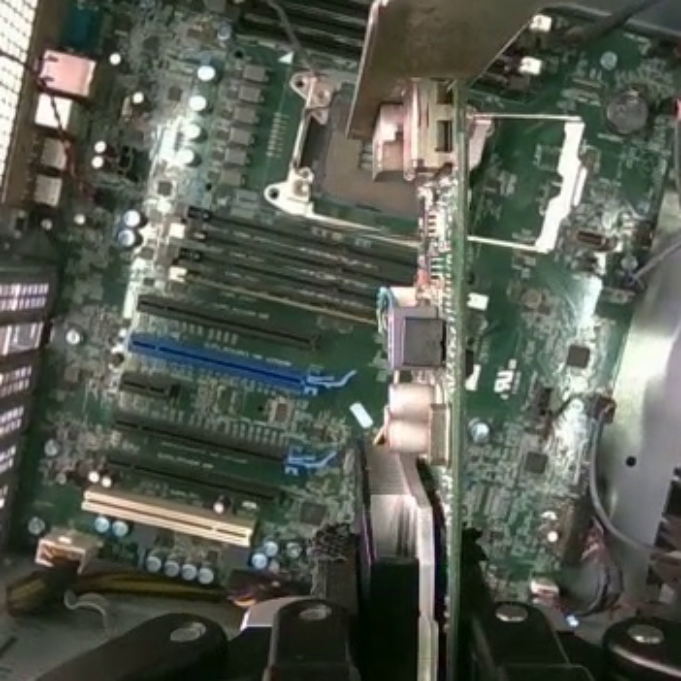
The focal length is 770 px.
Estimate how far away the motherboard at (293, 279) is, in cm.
38.4
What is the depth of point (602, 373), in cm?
39.0
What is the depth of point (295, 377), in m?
0.383
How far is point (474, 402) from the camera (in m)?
0.390
